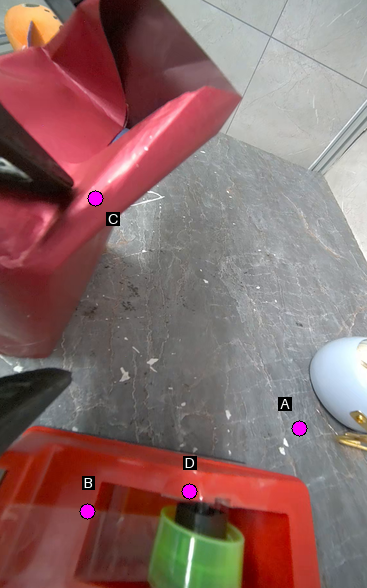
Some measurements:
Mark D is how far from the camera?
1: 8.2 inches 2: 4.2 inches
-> 2: 4.2 inches
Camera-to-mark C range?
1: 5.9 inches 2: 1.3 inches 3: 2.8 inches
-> 3: 2.8 inches
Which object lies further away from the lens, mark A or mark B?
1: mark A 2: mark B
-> 1: mark A
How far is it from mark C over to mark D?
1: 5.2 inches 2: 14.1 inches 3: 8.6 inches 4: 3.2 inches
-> 1: 5.2 inches
